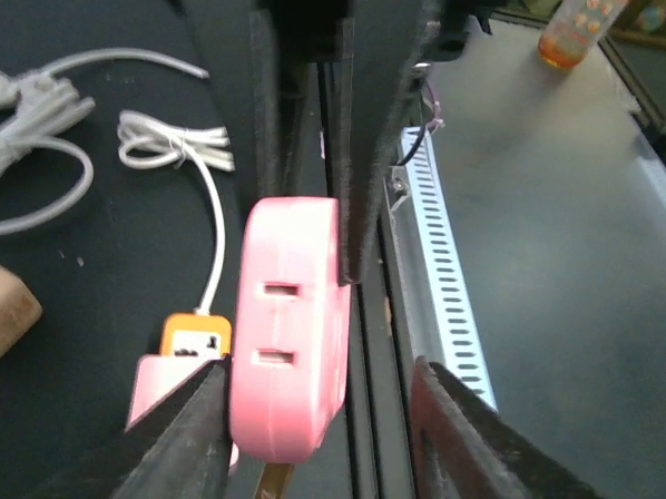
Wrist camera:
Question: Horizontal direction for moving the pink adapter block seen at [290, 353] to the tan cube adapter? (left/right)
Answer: Left.

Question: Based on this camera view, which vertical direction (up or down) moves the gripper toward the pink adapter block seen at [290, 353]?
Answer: Up.

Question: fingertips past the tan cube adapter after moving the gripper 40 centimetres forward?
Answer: Yes.

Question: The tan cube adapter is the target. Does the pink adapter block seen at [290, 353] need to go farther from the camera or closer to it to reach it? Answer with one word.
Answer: Farther.

